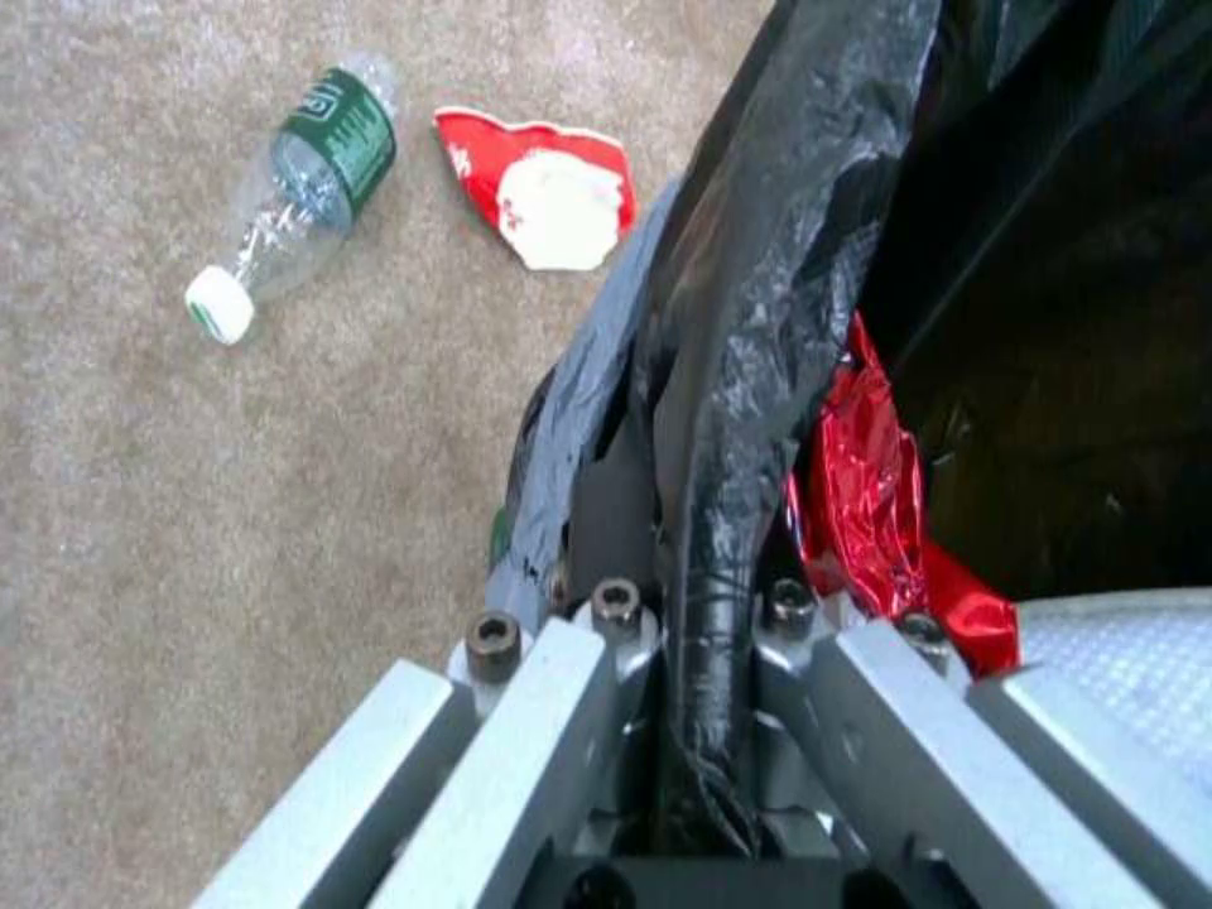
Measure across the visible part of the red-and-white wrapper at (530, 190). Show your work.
True span ≈ 10.3 cm
Edges: (519, 252), (542, 123)
Apparent span = √((542 − 519)² + (252 − 123)²) = 131 px
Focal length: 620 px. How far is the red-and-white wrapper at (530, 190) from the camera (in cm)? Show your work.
Distance from the camera = focal length × true span ÷ apparent span = 620 × 10.3 ÷ 131 = 48.7 cm
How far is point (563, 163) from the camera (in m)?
0.486
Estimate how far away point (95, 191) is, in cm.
36.8
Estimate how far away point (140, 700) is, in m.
0.315
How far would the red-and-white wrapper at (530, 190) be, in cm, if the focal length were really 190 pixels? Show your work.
Distance from the camera = focal length × true span ÷ apparent span = 190 × 10.3 ÷ 131 = 14.9 cm
